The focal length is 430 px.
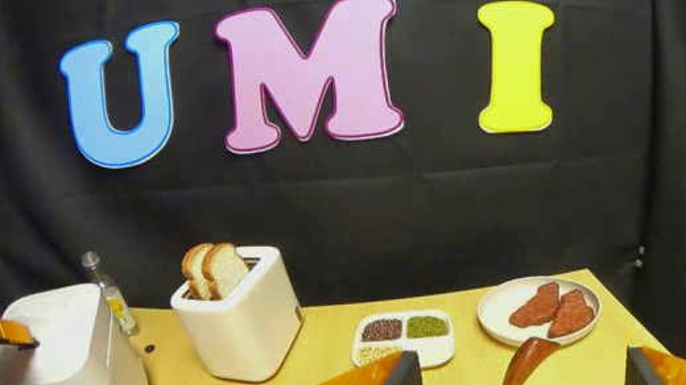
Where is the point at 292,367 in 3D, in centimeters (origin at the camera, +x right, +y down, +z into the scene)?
(-10.9, 31.5, 64.2)

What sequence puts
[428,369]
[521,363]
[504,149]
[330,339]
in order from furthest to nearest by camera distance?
[504,149] → [330,339] → [428,369] → [521,363]

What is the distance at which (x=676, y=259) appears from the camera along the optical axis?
2.465ft

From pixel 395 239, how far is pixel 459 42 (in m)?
0.478

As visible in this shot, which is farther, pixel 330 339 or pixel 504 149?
pixel 504 149

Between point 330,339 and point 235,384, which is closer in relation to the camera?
point 235,384

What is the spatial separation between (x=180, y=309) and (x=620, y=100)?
3.259 ft

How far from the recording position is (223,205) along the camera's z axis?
0.887 m

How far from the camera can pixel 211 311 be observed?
1.844 ft

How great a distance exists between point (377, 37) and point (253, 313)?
60.1cm

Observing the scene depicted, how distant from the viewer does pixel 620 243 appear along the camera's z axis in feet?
2.875

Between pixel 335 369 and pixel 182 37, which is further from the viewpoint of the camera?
pixel 182 37

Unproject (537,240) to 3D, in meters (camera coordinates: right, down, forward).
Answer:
(0.433, 0.130, 0.877)

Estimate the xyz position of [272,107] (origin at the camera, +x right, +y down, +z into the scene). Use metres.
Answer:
(-0.152, -0.185, 0.836)

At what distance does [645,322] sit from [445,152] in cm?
76.1

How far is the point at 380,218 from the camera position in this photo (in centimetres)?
87.6

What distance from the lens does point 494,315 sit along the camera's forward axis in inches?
25.44

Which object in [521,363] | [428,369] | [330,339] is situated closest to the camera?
[521,363]

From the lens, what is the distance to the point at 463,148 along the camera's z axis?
0.829 metres

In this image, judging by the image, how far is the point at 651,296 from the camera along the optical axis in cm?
84.4

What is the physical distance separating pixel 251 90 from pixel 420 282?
1.901 ft

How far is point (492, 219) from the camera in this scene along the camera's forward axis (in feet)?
2.839

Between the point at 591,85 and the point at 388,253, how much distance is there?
617 millimetres
